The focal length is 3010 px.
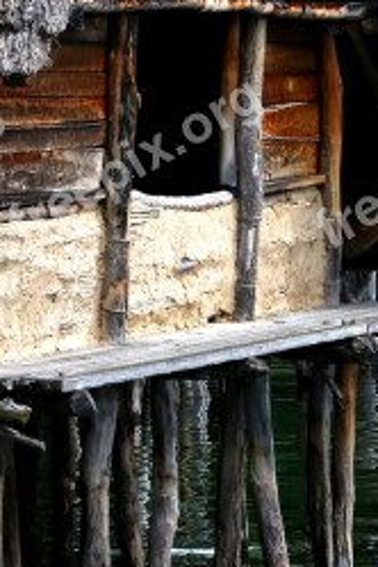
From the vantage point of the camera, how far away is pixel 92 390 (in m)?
15.6

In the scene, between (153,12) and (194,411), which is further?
(194,411)

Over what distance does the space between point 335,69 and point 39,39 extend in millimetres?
5091

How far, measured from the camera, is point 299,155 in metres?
18.3

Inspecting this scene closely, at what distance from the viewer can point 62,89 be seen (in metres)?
15.7

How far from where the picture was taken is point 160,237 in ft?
53.9

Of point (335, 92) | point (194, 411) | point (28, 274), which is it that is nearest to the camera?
point (28, 274)

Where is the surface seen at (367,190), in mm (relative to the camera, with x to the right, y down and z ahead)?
(1152, -602, 19414)

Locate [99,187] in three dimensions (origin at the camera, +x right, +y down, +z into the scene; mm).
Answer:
(-475, -505, 15893)

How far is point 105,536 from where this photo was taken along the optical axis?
1550 cm

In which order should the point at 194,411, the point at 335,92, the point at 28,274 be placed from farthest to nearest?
the point at 194,411, the point at 335,92, the point at 28,274

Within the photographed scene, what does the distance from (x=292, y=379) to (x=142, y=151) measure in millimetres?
13881

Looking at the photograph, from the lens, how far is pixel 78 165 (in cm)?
1573

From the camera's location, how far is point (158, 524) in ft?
52.8

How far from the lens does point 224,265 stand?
17109 mm

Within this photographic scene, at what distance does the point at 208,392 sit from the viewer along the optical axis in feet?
98.6

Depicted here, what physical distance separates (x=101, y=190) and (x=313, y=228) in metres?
2.84

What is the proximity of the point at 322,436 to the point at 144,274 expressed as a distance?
8.58 ft

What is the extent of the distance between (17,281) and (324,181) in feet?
13.1

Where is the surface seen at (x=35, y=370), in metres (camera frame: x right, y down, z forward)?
(-0.73, 0.41, 14.33)

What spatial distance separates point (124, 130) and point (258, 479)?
246cm

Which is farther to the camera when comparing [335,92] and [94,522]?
[335,92]
